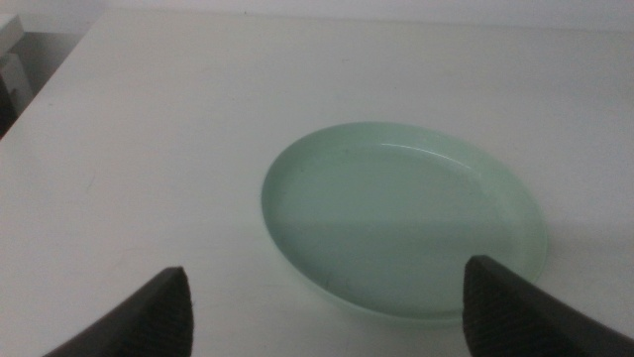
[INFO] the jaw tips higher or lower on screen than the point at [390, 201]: Lower.
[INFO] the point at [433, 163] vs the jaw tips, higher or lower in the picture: Higher.
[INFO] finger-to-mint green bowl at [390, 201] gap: 203 mm.
